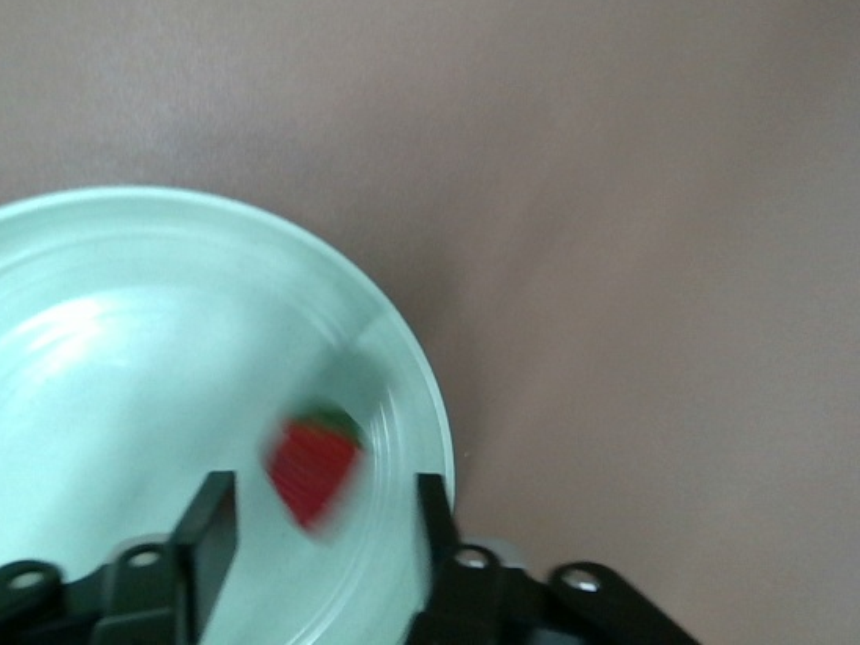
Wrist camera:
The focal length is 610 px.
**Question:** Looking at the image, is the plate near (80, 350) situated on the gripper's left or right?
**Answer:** Hmm, left.

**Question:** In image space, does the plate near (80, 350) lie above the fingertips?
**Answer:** Yes.

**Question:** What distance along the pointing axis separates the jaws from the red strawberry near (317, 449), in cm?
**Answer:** The red strawberry near (317, 449): 3.5 cm.

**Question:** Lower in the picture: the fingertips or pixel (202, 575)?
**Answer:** In the picture, pixel (202, 575) appears lower than the fingertips.

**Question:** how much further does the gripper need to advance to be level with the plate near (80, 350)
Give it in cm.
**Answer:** Close to 3.2 cm.

